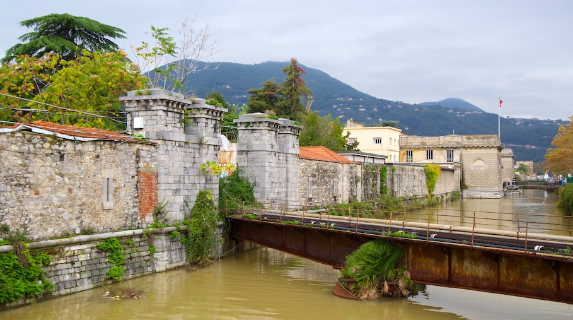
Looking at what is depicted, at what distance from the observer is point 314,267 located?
19.8 m

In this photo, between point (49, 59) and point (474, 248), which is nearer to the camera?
point (474, 248)

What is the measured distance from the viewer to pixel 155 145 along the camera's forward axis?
18076 millimetres

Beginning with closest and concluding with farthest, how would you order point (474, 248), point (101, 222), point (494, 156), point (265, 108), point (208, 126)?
point (474, 248) → point (101, 222) → point (208, 126) → point (265, 108) → point (494, 156)

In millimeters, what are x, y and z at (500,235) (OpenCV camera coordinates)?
(5869, 2061, 14541)

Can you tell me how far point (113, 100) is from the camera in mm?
25409

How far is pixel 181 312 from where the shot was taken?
1338 centimetres

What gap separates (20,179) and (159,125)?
18.5 ft

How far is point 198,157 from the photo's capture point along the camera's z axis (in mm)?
20004

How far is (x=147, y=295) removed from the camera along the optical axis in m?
14.6

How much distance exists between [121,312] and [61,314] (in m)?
1.38

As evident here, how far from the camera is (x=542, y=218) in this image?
37.7m

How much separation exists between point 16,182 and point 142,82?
1419 centimetres

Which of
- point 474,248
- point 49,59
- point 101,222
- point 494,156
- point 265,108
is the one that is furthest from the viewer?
point 494,156

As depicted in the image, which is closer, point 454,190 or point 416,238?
point 416,238

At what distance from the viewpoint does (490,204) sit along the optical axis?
57092mm

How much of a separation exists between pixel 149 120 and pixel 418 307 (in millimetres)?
10724

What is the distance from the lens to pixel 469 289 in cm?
1322

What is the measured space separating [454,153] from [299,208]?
48777 mm

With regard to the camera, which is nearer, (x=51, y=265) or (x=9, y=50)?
(x=51, y=265)

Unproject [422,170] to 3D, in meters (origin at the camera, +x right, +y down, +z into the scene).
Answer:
(13.33, 1.05, 51.83)

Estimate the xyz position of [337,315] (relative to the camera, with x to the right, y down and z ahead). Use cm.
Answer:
(129, 394, 1334)

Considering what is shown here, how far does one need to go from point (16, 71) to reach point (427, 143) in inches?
2177
